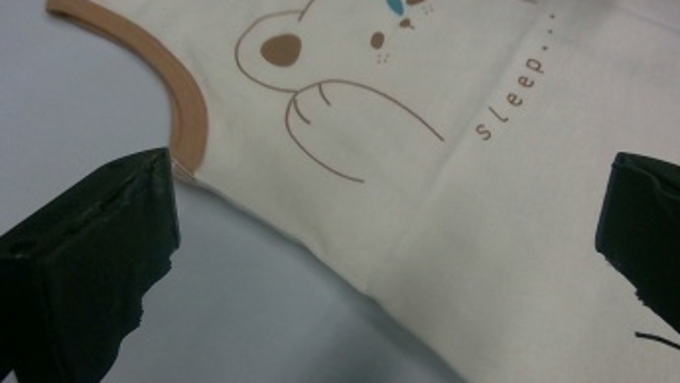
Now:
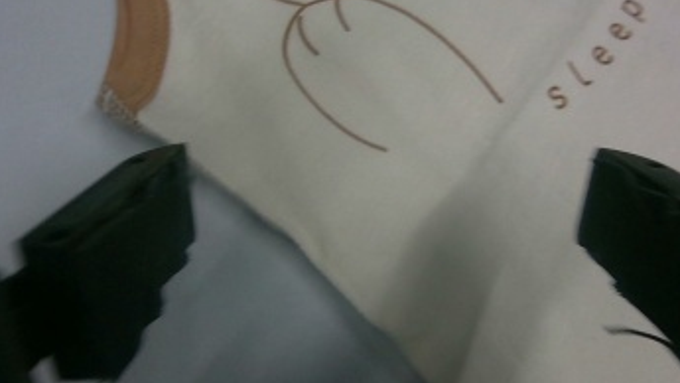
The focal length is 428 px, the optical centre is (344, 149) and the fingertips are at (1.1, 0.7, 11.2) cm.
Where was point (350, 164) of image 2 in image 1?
[338, 192]
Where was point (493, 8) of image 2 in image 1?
[431, 77]
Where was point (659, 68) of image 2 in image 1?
[557, 103]
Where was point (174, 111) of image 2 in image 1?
[217, 169]
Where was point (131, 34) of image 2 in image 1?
[182, 124]
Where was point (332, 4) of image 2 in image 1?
[317, 89]
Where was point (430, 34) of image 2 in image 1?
[388, 100]
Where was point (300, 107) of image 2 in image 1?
[301, 159]
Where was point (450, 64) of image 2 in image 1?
[404, 118]
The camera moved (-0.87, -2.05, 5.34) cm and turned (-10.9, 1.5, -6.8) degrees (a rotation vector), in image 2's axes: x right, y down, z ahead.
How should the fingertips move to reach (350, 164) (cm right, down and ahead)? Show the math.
Match in image 1: (338, 192)
Lens distortion: small
Corrected for the turn = (338, 192) rotated by (10.9, -1.5, 6.8) degrees = (327, 109)
Shift in y = 109 - 164 = -55 px
Pixels from centre = 109 - 149 = -40 px
Depth = (focal length * move down - pixels from centre * move ahead) / shift = (428 * (-2.05) - (-40) * 5.34) / (-55) = (-877.4 - (-213.6)) / (-55) = -663.8 / (-55) = 12.1 cm
Right of the camera = (x - centre x) * depth / focal length = (350 - 344) * 12.1 / 428 = 0.2 cm
Down from the camera = (y - centre y) * depth / focal length = (164 - 149) * 12.1 / 428 = 0.4 cm
From the fingertips = (right, down, depth) - fingertips = (0.2, 0.4, 12.1) - (1.1, 0.7, 11.2) = (-0.9, -0.3, 0.9) cm
Is that point where the fingertips would close? maybe
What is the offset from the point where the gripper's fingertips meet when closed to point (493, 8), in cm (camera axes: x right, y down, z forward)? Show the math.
Match in image 1: (431, 77)
Lens distortion: small
Corrected for the turn = (431, 77) rotated by (10.9, -1.5, 6.8) degrees = (437, 1)
Shift in x = 437 - 493 = -56 px
Pixels from centre = 437 - 344 = 93 px
Depth = (focal length * move right - pixels from centre * move ahead) / shift = (428 * (-0.87) - 93 * 5.34) / (-56) = (-372.36 - 496.62) / (-56) = -868.98 / (-56) = 15.5 cm
Right of the camera = (x - centre x) * depth / focal length = (493 - 344) * 15.5 / 428 = 5.4 cm
Down from the camera = (y - centre y) * depth / focal length = (8 - 149) * 15.5 / 428 = -5.1 cm
From the fingertips = (right, down, depth) - fingertips = (5.4, -5.1, 15.5) - (1.1, 0.7, 11.2) = (4.3, -5.8, 4.3) cm
Is that point where the fingertips would close? no
